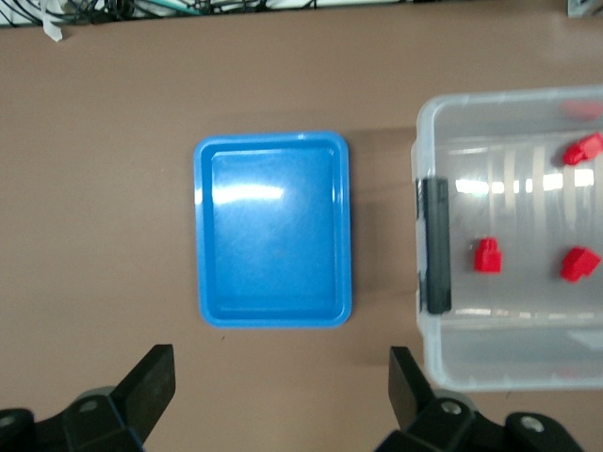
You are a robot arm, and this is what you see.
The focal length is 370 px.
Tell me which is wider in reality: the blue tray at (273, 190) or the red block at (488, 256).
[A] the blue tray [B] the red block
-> A
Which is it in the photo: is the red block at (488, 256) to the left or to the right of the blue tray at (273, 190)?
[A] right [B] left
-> A
